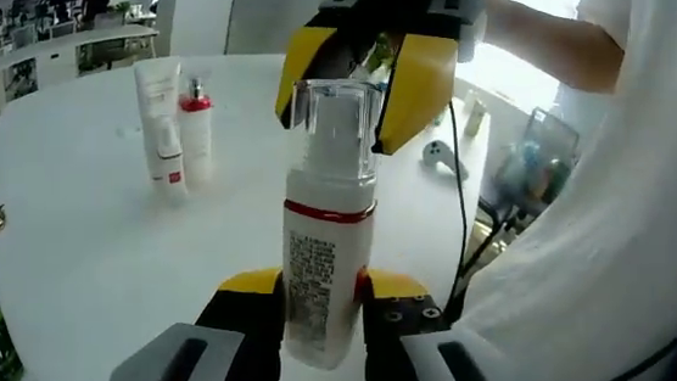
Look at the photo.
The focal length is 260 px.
Which is more close to camera, the white bottle seen at (330, 185) or the white tube seen at (156, 76)?
Answer:
Of the white bottle seen at (330, 185) and the white tube seen at (156, 76), nearest the camera position is the white bottle.
How much jaw opening does the white bottle seen at (330, 185) require? I need it in mm.
Answer:
The white bottle seen at (330, 185) measures 30 mm across.
